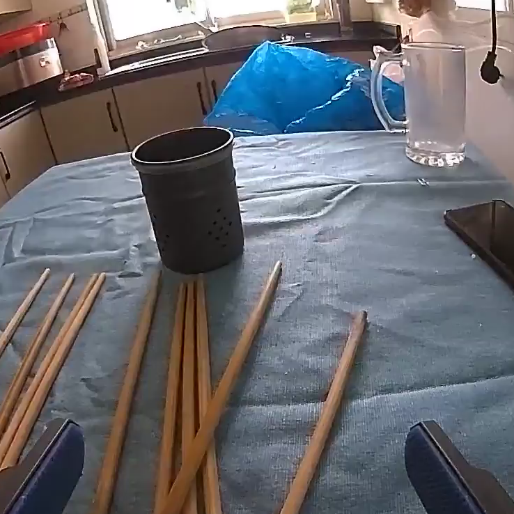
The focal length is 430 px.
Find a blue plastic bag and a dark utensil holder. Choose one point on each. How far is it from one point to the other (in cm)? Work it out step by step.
Blue plastic bag: at (287, 87), depth ≈ 81.0 cm
Dark utensil holder: at (187, 175), depth ≈ 29.5 cm
Gap across the image ≈ 38.4 cm
Depth gap = 81.0 - 29.5 = 51.5 cm
Straight-line distance = sqrt(gap across the image^2 + depth gap^2) = sqrt(38.4^2 + 51.5^2) = 64.2 cm
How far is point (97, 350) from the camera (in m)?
0.293
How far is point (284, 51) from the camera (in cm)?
76.8
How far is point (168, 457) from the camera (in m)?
0.208
